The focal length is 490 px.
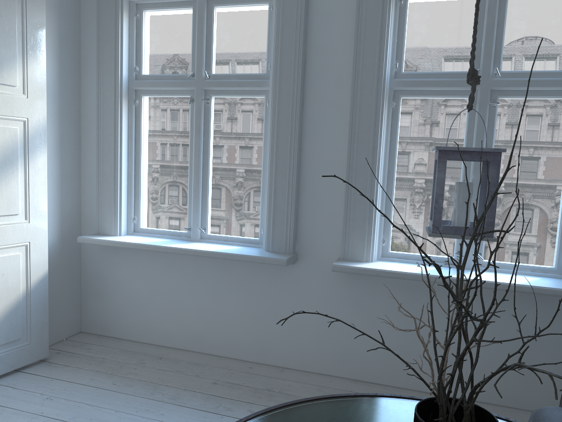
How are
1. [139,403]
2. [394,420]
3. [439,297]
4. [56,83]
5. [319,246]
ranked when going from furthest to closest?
[56,83], [319,246], [439,297], [139,403], [394,420]

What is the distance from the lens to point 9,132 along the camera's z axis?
2.70 m

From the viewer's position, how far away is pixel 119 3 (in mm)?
3163

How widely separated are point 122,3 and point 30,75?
2.66 ft

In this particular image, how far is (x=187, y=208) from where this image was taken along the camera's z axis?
10.9ft

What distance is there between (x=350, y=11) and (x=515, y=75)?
3.19ft

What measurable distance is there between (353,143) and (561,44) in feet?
3.89

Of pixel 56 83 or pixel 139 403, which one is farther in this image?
pixel 56 83

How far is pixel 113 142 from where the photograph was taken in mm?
3268

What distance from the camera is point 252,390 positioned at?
2788mm

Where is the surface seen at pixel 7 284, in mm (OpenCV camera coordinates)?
(-1558, 370, 2776)

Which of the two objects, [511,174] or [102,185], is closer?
[511,174]

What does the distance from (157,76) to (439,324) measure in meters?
2.38

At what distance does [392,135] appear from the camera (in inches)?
112

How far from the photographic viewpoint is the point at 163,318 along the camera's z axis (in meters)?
3.37

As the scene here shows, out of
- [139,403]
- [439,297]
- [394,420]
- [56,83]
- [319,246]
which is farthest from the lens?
[56,83]

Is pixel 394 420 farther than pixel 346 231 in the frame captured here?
No

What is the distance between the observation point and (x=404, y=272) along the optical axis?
2621mm

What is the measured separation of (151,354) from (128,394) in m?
0.57

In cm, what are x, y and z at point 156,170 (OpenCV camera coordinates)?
(-86, -34, 336)

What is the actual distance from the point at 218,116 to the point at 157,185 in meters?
0.65

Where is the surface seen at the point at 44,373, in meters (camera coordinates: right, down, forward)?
(-1.40, 0.91, 2.89)

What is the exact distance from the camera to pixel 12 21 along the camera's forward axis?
2.66 metres
